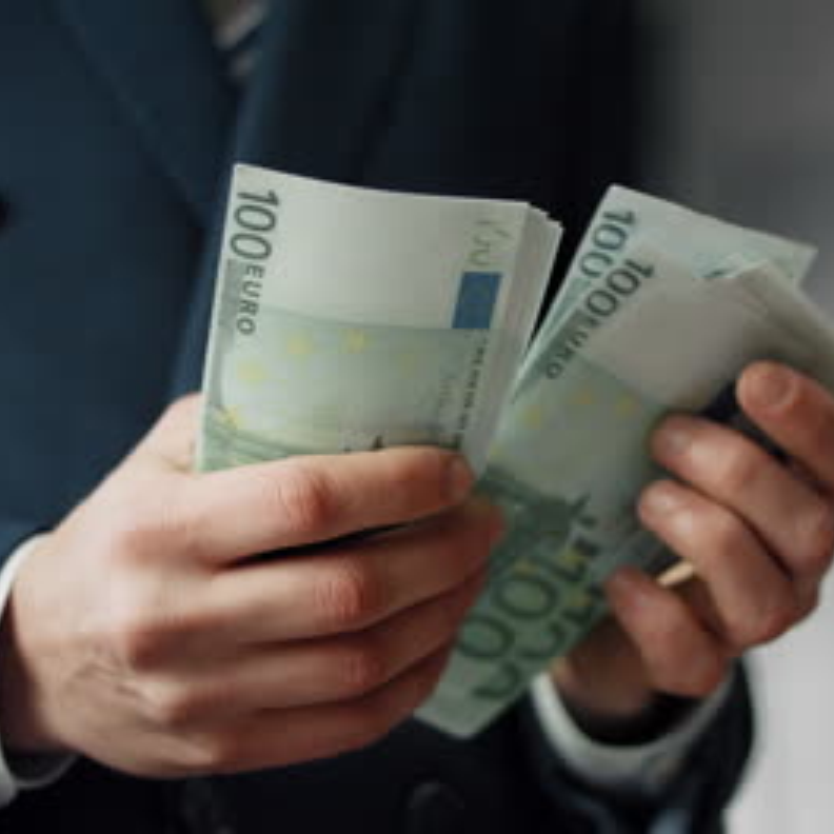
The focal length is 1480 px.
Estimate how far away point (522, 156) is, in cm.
46.3
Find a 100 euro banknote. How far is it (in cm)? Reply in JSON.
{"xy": [604, 443], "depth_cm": 39.4}
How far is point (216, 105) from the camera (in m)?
0.41
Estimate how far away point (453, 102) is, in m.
0.44
